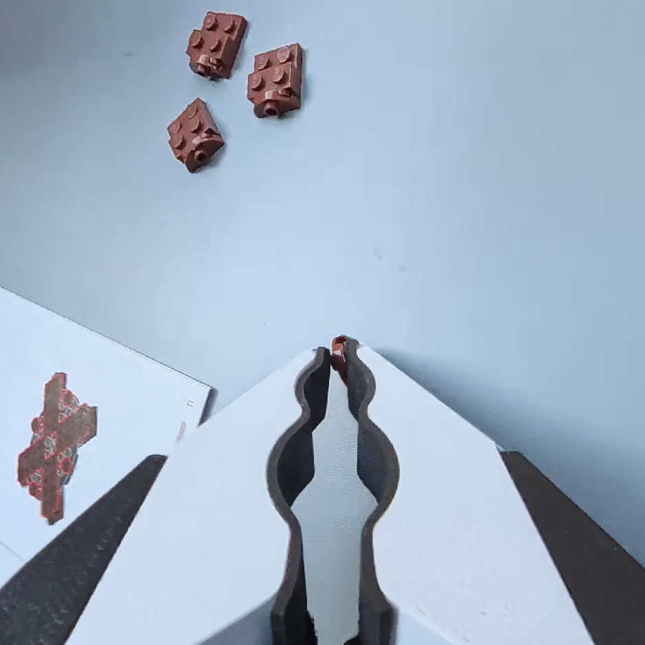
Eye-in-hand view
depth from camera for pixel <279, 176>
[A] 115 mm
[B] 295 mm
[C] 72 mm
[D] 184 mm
D
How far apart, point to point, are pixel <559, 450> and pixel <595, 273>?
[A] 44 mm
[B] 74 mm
A
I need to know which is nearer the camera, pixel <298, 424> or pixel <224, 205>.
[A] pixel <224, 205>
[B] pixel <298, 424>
B
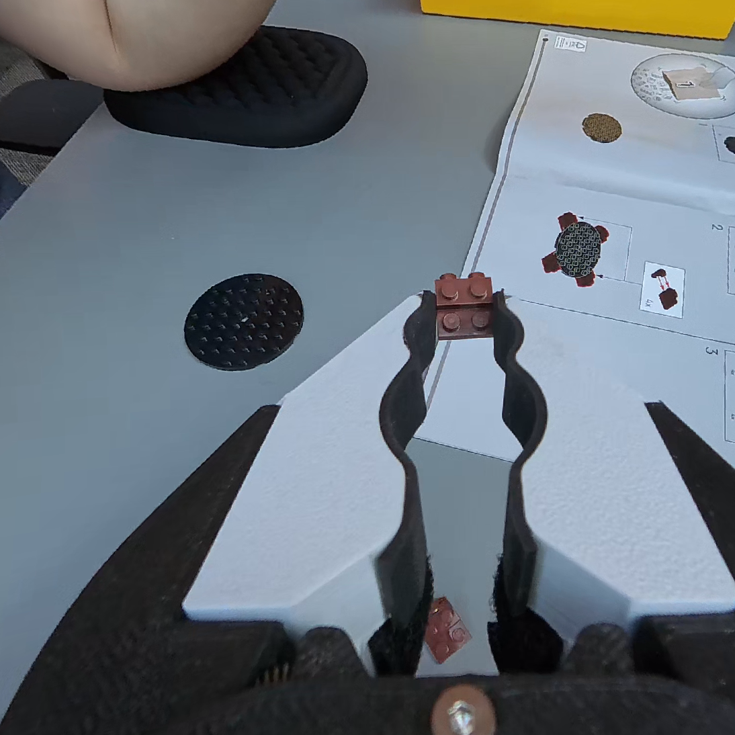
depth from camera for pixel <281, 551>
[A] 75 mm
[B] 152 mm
A
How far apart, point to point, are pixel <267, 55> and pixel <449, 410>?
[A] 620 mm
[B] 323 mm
B
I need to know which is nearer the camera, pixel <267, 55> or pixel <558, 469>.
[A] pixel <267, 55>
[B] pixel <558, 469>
B
